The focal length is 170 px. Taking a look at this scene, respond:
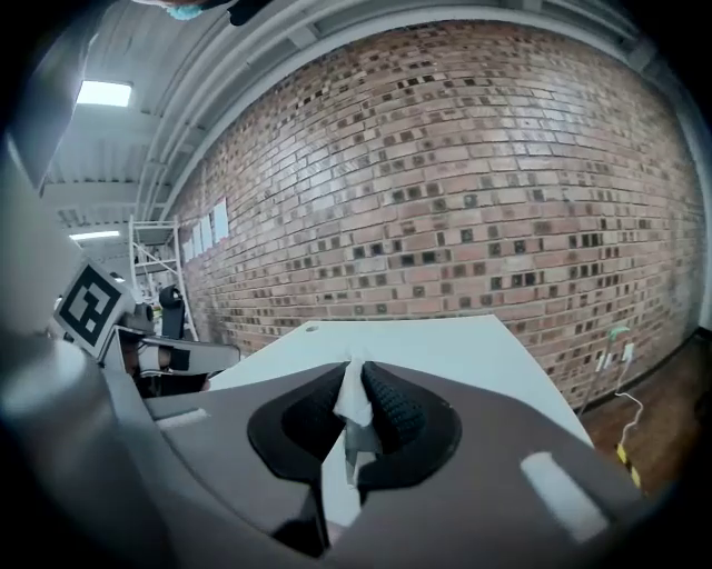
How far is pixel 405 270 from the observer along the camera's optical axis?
0.617 m

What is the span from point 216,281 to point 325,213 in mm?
1187

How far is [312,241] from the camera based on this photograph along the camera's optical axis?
74.7 cm

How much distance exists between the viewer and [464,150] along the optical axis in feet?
1.506

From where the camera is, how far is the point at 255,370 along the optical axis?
40.6 centimetres

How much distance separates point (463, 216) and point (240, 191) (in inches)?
49.51

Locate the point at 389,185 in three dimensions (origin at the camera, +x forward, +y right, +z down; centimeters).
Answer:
(58.3, 12.0, -36.1)

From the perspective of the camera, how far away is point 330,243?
71.3 centimetres

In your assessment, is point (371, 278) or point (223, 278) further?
point (223, 278)

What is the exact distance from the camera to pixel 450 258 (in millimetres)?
552

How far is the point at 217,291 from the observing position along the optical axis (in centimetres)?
118.0

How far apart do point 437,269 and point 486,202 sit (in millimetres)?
299

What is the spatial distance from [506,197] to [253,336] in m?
1.571

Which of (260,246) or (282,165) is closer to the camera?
(282,165)

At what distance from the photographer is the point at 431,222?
0.556m

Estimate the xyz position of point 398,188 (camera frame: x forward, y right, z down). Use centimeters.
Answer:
(57.4, 15.1, -34.4)

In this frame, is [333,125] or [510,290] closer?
[510,290]

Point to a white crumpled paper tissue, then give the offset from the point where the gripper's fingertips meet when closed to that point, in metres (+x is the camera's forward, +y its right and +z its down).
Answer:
(350, 405), offset (-0.026, 0.003, 0.016)
